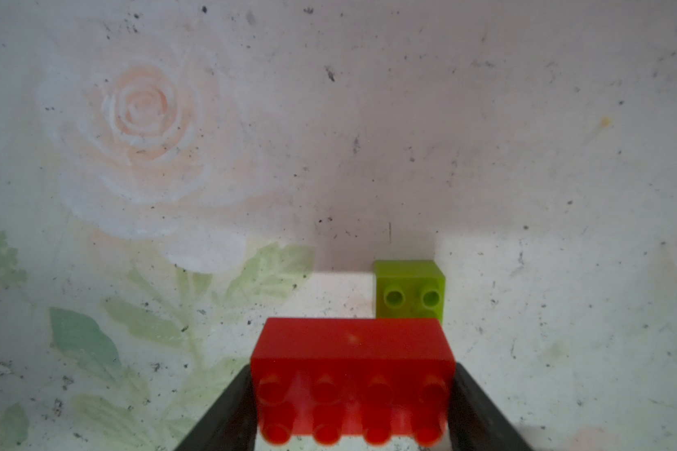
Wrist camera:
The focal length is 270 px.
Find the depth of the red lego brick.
Close to 82 mm.
